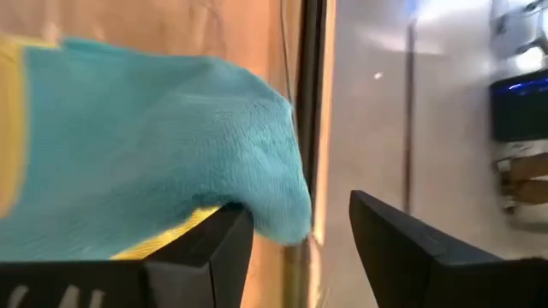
Operator: Estimate how far from the lens the spot at pixel (498, 187) is. In meters, please.
Robot: 2.21 meters
Operator: Estimate how far from the lens the spot at pixel (531, 197) is. In meters, please.
Robot: 2.01 meters
Operator: Estimate how far from the lens the spot at pixel (360, 267) is. In meters, please.
Robot: 1.45 meters
